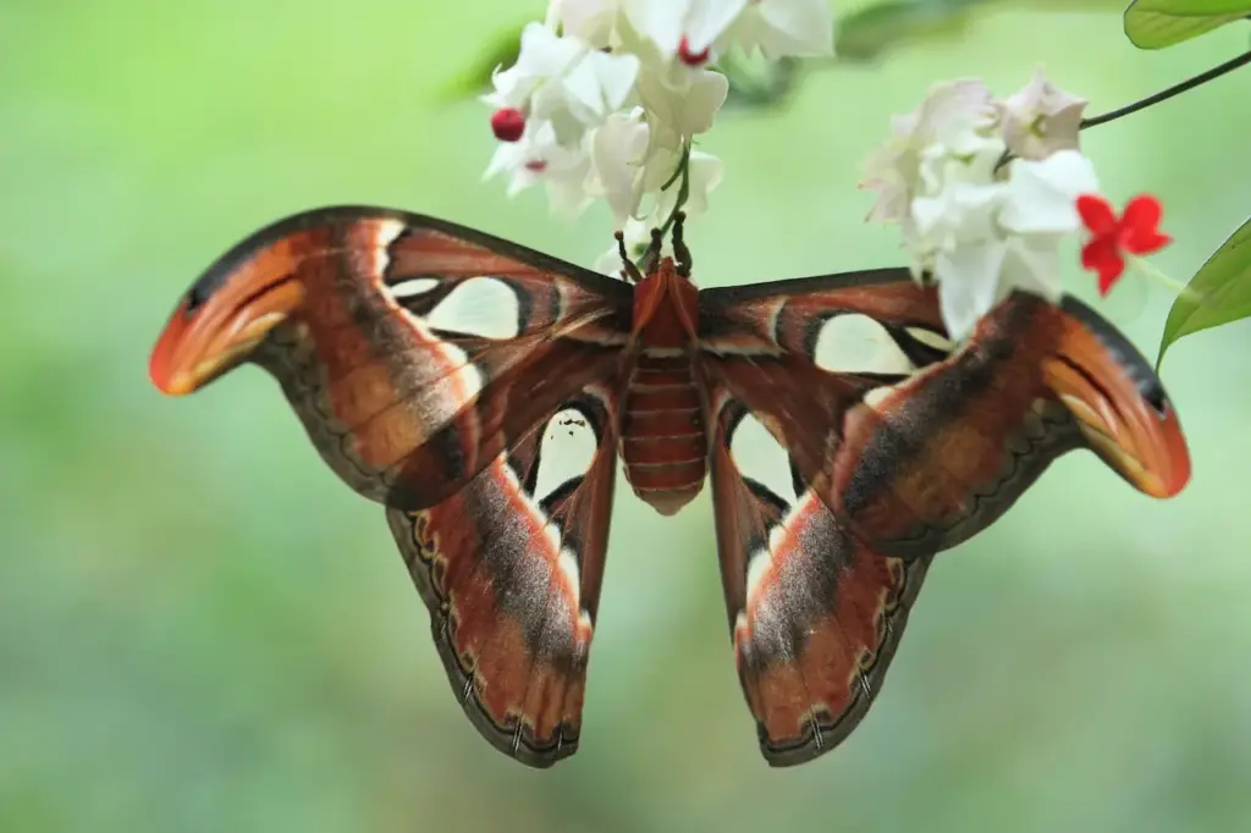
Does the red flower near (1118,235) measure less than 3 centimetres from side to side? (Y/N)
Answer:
Y
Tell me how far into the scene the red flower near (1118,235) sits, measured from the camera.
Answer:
36.4 centimetres
